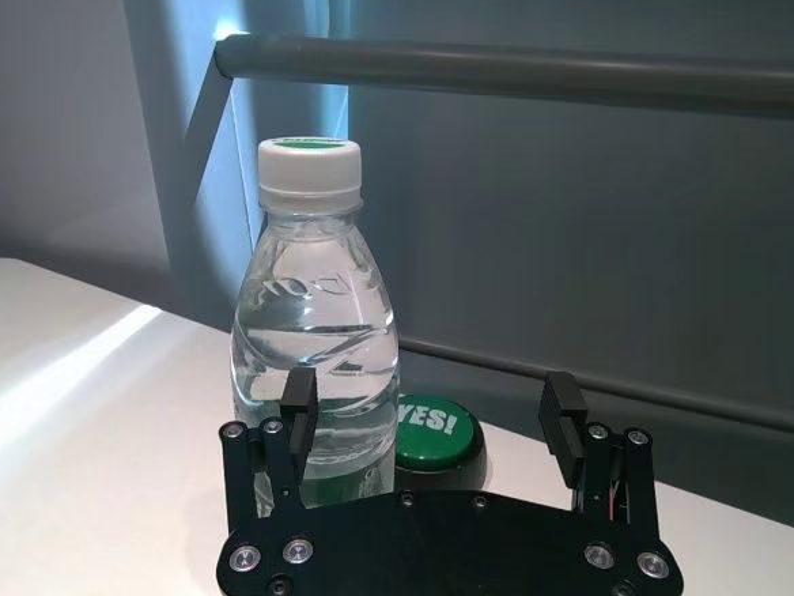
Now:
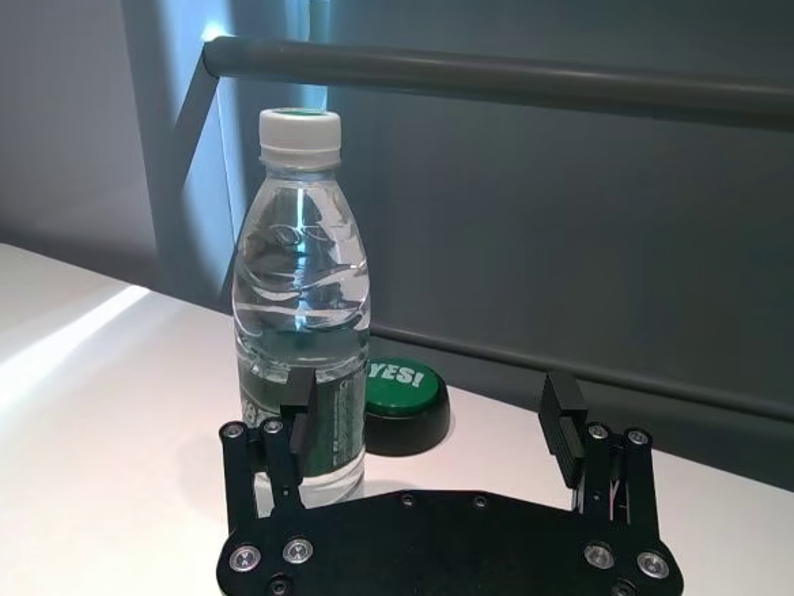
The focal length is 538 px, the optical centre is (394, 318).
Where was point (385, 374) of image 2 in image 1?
[413, 419]
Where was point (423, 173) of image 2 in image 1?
[450, 174]
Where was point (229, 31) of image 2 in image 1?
[242, 29]
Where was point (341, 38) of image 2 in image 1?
[362, 33]
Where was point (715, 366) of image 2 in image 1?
[768, 378]
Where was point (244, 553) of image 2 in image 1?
on the gripper
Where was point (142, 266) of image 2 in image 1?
[154, 280]
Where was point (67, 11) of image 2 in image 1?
[68, 13]
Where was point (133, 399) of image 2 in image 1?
[138, 441]
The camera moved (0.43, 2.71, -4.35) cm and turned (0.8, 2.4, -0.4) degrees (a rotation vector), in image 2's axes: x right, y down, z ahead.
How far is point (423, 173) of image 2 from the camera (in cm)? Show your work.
In image 1: (450, 174)
Lens distortion: small
Corrected for the turn = (450, 174) rotated by (-0.8, -2.4, 0.4) degrees = (428, 183)
Parallax in y = 183 − 173 = 10 px
Pixels from centre = 183 − 318 = -135 px
Depth = (focal length × move down − pixels from centre × move ahead) ÷ parallax = (538 × 2.71 − (-135) × (-4.35)) ÷ 10 = (1457.98 − 587.25) ÷ 10 = 870.73 ÷ 10 = 87.1 cm
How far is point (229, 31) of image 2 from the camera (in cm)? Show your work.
In image 1: (242, 29)
Lens distortion: small
Corrected for the turn = (242, 29) rotated by (-0.8, -2.4, 0.4) degrees = (221, 34)
Parallax in x = 221 − 229 = -8 px, too small to triangulate
Estimated depth ≈ 66.5 cm
